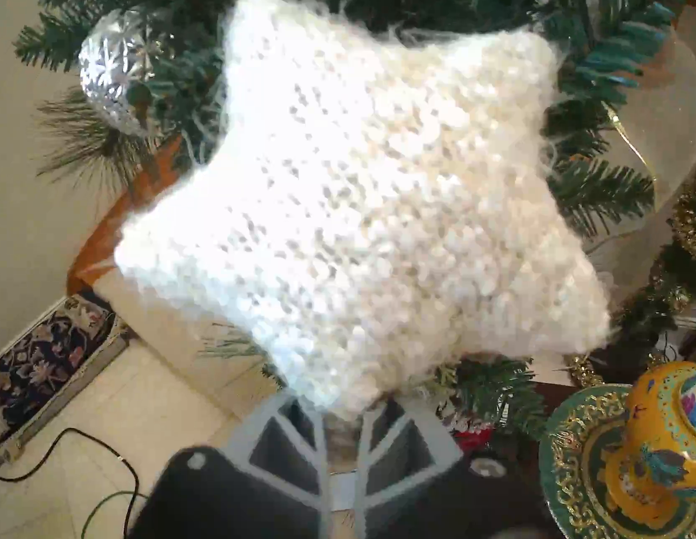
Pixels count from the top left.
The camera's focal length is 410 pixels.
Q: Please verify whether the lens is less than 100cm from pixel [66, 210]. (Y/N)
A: N
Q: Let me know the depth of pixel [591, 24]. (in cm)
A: 15.4cm
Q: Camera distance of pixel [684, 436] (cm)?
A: 31.2cm
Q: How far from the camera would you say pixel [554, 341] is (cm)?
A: 10.3cm
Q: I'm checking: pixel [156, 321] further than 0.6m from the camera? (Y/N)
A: Y
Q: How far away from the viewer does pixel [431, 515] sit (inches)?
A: 2.5in
